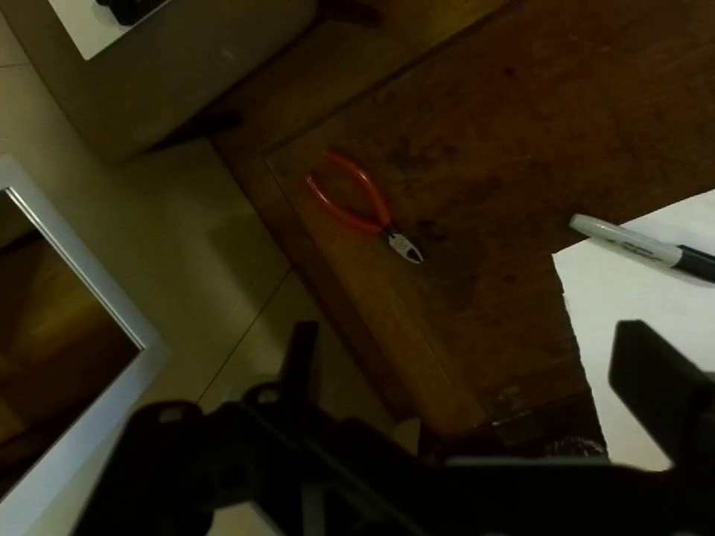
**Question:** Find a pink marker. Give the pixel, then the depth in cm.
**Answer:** Pink marker not visible

**Question:** Find a marker and give the pixel.
**Answer:** (x=653, y=249)

**Question:** What distance separates the surface at (x=143, y=179) from the camera? (in cm) No need to be exact.
**Answer:** 104

**Question:** nearer the camera? the surface at (x=207, y=402) or the surface at (x=377, y=128)
**Answer:** surface at (x=377, y=128)

